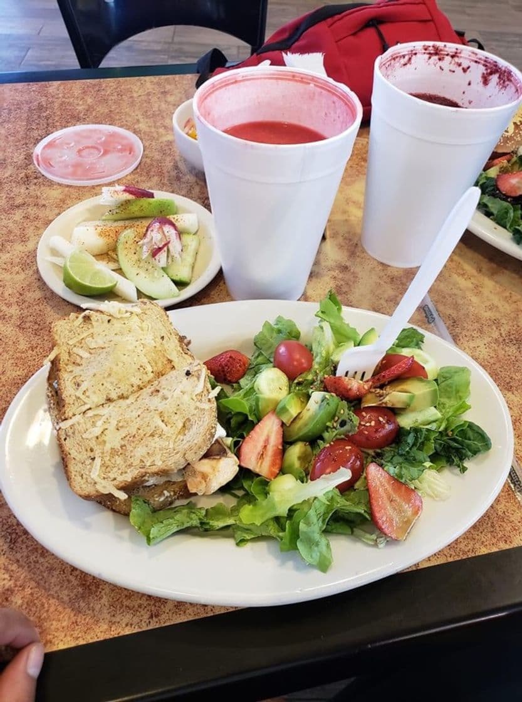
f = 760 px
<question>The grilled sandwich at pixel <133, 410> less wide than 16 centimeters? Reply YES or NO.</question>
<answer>YES</answer>
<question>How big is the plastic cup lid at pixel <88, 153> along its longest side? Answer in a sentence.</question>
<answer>The real-world length of the plastic cup lid at pixel <88, 153> comes to approximately 10.4 centimeters.</answer>
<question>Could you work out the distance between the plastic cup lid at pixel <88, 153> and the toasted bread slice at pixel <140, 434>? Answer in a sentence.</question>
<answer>A straight line from the plastic cup lid at pixel <88, 153> to the toasted bread slice at pixel <140, 434> would be 38.8 centimeters long.</answer>
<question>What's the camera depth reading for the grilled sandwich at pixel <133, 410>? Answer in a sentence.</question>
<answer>From the look of it, the grilled sandwich at pixel <133, 410> is 44.1 centimeters from the camera.</answer>
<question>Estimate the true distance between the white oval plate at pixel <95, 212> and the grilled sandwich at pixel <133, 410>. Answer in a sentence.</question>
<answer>Taking depth into account, the white oval plate at pixel <95, 212> and the grilled sandwich at pixel <133, 410> are 25.8 centimeters apart.</answer>
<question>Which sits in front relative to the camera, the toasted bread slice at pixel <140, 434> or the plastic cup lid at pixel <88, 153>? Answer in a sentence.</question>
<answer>Depth-wise, of the toasted bread slice at pixel <140, 434> and the plastic cup lid at pixel <88, 153>, the nearer is the toasted bread slice.</answer>
